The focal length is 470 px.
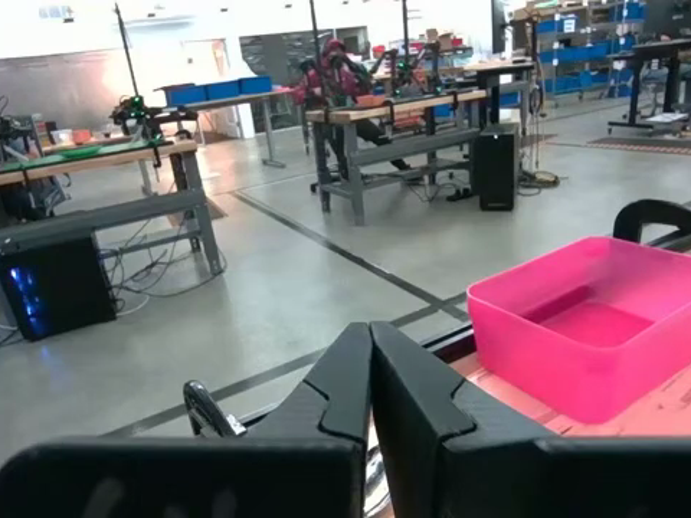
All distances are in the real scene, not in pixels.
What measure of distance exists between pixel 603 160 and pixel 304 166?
3041 mm

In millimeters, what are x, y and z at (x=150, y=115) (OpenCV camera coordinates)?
(-1190, -873, 2802)

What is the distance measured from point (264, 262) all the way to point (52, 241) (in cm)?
123.9

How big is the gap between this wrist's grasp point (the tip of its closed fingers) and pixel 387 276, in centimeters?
257.4

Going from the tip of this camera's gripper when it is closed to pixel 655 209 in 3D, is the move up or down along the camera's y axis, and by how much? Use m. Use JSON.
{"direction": "up", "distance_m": 0.083}

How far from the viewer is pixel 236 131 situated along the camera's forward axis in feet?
19.165

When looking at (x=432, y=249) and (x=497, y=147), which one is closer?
(x=432, y=249)

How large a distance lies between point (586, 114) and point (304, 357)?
5.624 meters

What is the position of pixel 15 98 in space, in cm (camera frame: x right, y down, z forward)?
(-304.5, -148.0, 416.8)

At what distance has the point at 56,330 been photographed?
248.4 centimetres

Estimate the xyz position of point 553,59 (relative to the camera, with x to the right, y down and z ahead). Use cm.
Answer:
(249.7, -239.6, 567.4)

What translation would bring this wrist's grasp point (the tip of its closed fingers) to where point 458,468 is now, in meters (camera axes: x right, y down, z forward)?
(0.007, 0.005, -0.054)

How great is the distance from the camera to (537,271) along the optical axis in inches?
17.08

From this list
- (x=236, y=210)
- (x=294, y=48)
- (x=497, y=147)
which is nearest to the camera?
(x=497, y=147)

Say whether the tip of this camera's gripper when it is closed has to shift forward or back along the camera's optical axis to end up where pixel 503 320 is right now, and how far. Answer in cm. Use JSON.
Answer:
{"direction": "forward", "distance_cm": 24.0}

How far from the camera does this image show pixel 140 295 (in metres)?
2.829

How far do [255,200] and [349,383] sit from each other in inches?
184.48

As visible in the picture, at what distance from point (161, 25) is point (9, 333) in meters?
3.313

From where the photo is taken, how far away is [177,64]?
461.2cm

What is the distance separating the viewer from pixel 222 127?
233.71 inches

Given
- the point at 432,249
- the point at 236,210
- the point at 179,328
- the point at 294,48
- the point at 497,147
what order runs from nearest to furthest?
the point at 179,328
the point at 432,249
the point at 497,147
the point at 236,210
the point at 294,48

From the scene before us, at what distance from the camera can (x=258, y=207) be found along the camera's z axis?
4.375m

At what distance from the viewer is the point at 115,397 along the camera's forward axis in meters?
1.886

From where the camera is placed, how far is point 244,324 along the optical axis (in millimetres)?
2349

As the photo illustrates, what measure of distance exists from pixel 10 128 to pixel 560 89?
5799mm

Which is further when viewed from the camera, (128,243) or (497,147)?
(497,147)

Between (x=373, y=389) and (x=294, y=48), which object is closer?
(x=373, y=389)
